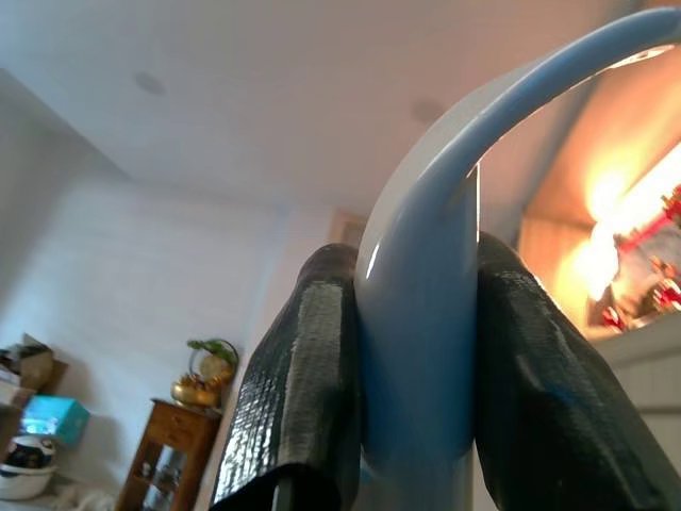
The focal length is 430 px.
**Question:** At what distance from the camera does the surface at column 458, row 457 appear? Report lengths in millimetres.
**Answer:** About 74 mm.

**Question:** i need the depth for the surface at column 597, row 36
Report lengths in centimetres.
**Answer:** About 6.6 cm.

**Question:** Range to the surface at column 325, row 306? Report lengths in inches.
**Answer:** About 2.6 in.

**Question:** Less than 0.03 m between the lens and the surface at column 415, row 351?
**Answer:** Nope.

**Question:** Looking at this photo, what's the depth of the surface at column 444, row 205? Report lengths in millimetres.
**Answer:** About 66 mm.

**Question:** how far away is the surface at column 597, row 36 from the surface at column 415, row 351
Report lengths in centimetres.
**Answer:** About 5.6 cm.

